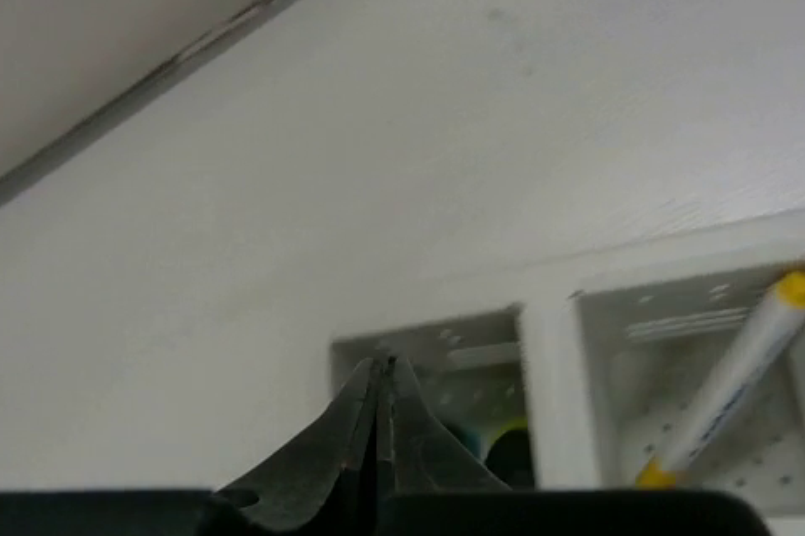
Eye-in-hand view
What is the Euclidean distance from the gripper fingertips to the holder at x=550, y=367?
Answer:
9.1 cm in a straight line.
Distance of the yellow-capped white marker from the gripper fingertips?
Answer:
The fingertips are 14.3 cm from the yellow-capped white marker.
